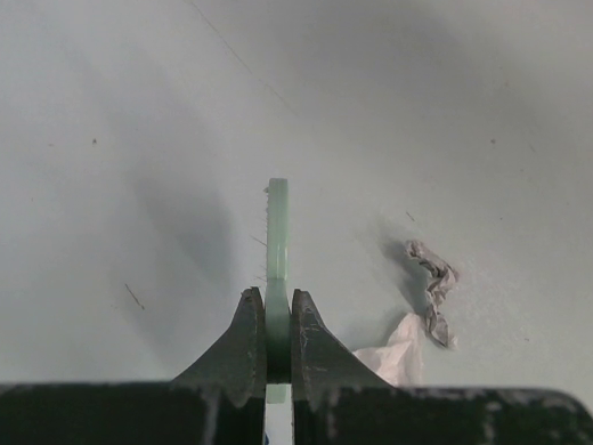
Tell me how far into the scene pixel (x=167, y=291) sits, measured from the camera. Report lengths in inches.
14.0 inches
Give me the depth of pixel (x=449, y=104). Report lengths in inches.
15.9 inches
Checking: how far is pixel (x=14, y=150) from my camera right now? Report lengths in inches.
14.2 inches
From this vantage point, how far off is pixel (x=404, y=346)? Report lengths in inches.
14.5 inches
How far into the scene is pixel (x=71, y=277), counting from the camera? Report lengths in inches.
13.8 inches
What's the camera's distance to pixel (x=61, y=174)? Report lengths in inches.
14.3 inches
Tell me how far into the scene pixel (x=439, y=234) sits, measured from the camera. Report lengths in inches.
15.2 inches
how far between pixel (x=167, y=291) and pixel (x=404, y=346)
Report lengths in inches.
7.9 inches
